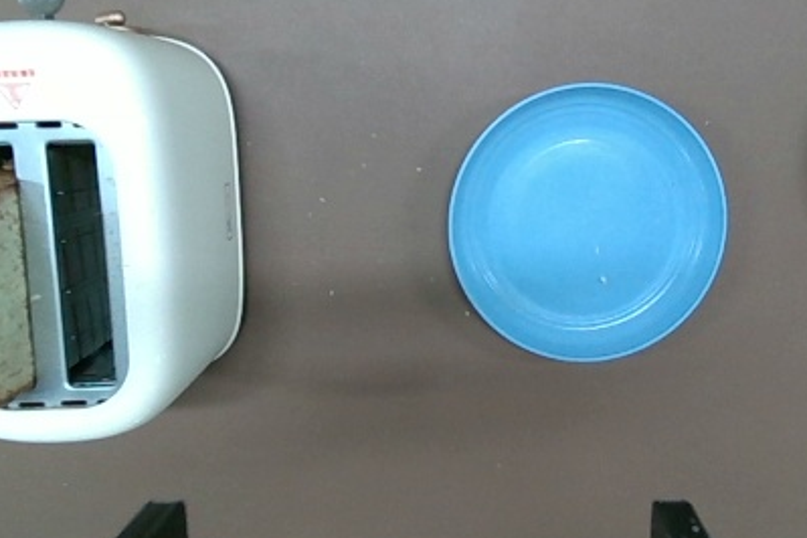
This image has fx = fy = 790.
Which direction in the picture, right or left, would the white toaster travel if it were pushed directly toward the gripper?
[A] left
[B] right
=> [B] right
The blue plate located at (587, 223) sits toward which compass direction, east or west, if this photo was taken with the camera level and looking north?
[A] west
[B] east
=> [B] east
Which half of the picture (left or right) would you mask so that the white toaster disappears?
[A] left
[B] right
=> [A] left
